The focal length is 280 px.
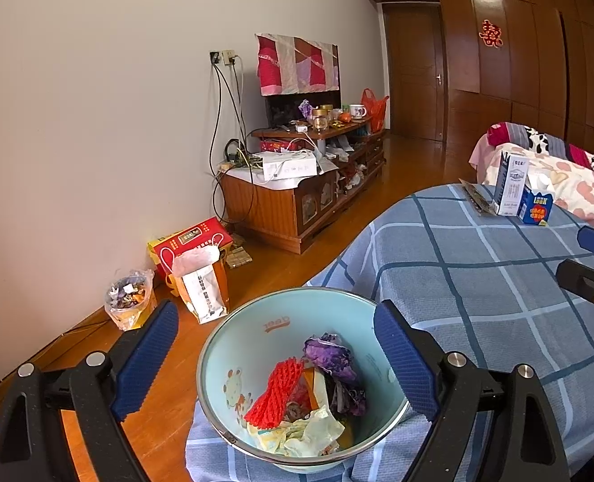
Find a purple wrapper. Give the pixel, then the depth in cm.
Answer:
(329, 356), 34.3 cm

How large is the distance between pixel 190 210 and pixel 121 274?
0.486m

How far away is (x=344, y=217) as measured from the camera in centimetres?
174.8

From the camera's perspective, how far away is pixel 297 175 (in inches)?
47.21

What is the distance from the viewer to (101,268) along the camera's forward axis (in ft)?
3.270

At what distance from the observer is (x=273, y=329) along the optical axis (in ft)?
1.182

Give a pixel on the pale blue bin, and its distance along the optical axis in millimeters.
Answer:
(231, 365), 316 millimeters

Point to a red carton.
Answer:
(190, 242)

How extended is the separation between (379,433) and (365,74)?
3505 millimetres

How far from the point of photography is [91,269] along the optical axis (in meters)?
0.955

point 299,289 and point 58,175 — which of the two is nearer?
point 299,289

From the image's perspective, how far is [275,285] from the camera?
4.084 ft

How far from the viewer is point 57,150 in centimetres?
70.6

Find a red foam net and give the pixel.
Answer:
(275, 392)

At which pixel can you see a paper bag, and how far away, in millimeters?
[206,289], 997 millimeters

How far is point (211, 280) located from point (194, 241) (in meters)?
0.239

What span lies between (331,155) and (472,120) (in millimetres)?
2499

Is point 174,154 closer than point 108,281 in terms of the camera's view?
No

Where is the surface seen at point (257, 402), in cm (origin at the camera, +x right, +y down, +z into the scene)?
(-4.5, 19.9, 29.6)

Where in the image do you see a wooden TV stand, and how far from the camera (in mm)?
(302, 204), 1329 mm

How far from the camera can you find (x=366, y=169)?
2.000m

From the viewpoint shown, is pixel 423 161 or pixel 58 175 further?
pixel 423 161

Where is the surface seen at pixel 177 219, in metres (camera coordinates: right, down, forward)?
(-0.596, -0.104, 1.296)
